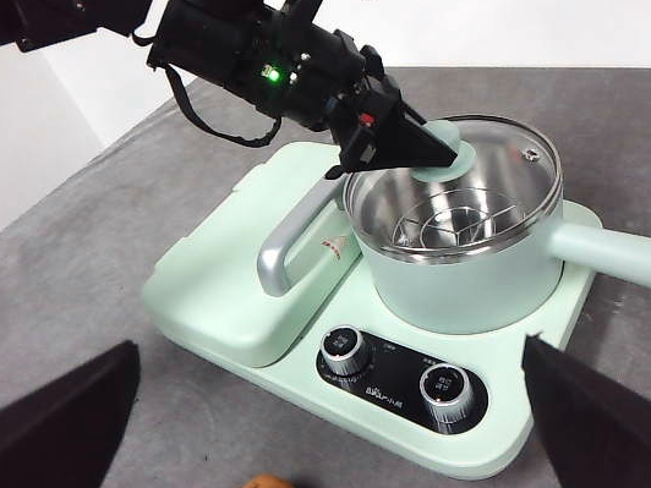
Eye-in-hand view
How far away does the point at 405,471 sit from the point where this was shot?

41.0 cm

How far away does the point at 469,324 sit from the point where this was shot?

40.3 cm

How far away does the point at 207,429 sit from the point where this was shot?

48.6 cm

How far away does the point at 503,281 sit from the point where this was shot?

37.5 cm

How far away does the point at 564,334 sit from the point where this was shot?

39.4 cm

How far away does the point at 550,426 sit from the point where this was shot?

10.9 cm

